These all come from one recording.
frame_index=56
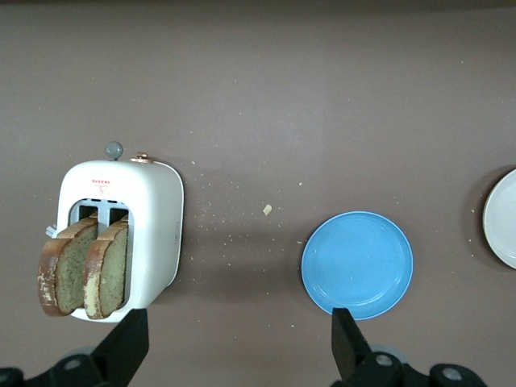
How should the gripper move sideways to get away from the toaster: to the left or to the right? right
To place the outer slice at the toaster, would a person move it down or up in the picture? up
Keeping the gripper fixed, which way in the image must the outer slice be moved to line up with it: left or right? right
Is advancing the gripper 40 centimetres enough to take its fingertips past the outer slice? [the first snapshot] yes
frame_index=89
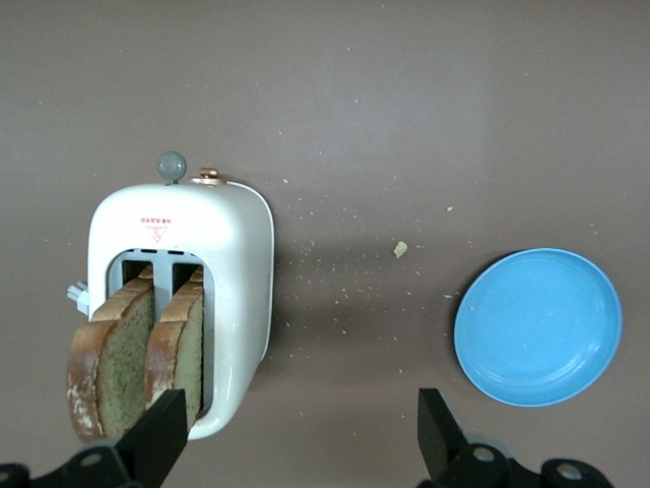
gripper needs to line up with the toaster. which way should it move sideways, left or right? left
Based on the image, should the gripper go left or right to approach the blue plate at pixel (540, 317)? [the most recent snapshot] right
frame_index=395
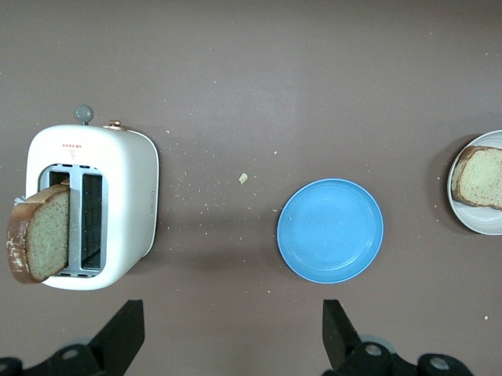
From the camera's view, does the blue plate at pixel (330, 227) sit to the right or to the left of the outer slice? right
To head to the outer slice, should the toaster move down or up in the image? down
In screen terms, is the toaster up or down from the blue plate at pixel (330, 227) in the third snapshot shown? up
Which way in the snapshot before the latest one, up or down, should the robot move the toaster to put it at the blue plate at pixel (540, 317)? down
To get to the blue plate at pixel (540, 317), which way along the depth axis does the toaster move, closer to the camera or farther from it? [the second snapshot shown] farther
